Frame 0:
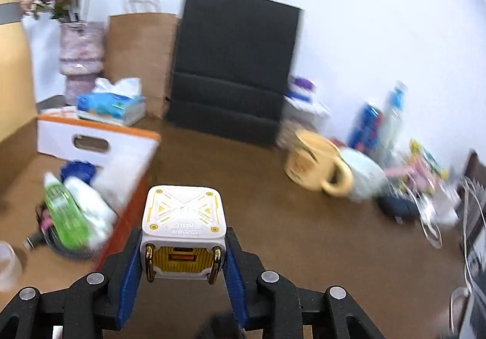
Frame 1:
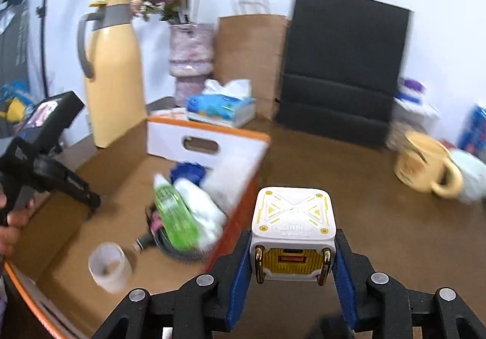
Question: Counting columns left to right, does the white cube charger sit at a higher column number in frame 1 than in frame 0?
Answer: yes

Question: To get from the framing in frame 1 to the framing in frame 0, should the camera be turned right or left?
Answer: right

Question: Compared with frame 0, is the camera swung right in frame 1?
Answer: no

